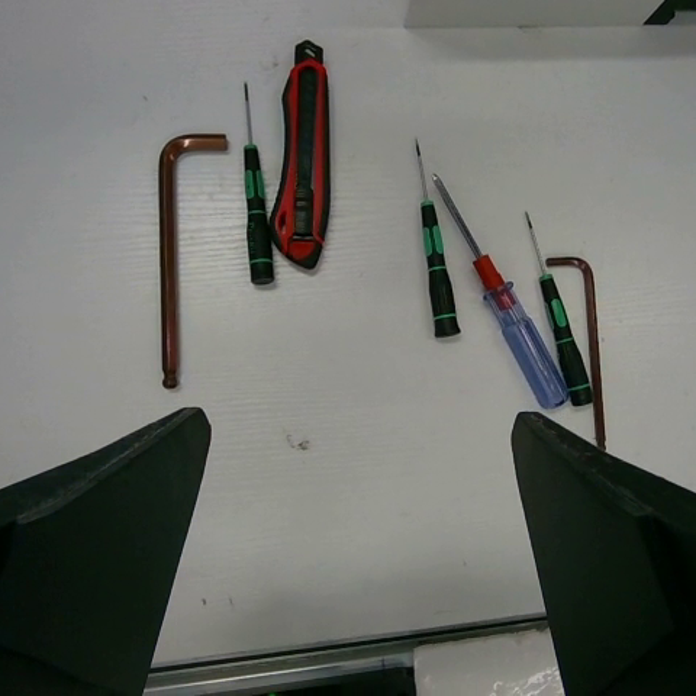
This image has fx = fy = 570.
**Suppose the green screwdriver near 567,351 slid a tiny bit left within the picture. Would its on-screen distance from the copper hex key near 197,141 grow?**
No

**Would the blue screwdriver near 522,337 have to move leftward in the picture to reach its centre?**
Yes

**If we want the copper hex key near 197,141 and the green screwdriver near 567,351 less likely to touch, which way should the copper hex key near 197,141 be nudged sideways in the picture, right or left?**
Left

